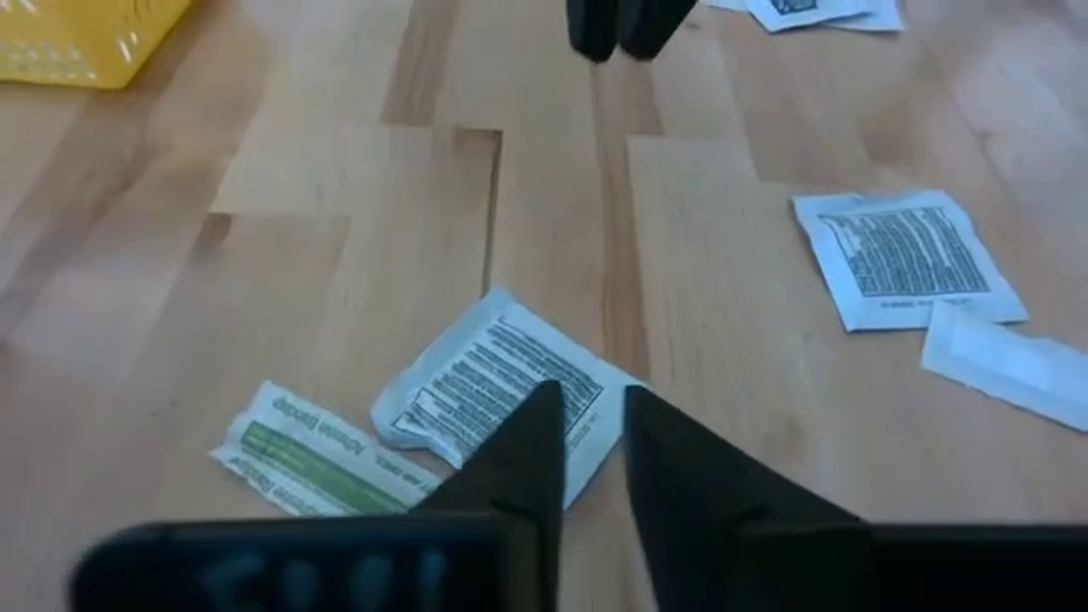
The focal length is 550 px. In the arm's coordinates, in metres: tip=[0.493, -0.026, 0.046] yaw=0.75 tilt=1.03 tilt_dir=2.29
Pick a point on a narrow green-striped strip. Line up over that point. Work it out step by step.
Narrow green-striped strip: at (300, 459)
Spot straight below the gripper: (587, 458)
Offset right in the picture ≈ -0.066 m
Offset up in the picture ≈ -0.001 m
Picture right, in the arm's axes = (cos(yaw), sin(yaw)) = (cos(0.75), sin(0.75)) = (0.732, 0.682)
Picture up, in the arm's axes = (-sin(yaw), cos(yaw)) = (-0.682, 0.732)
Move = offset right × picture right + offset up × picture up = -0.066 × (0.732, 0.682) + (-0.001) × (-0.682, 0.732) = (-0.048, -0.046) m
New position = tip + move = (0.493, -0.026) + (-0.048, -0.046) = (0.445, -0.072) m
Distance to move = √((-0.048)² + (-0.046)²) = 0.066 m
Lined up to begin with (within 0.02 m)? 0.066 ≥ 0.02, so no
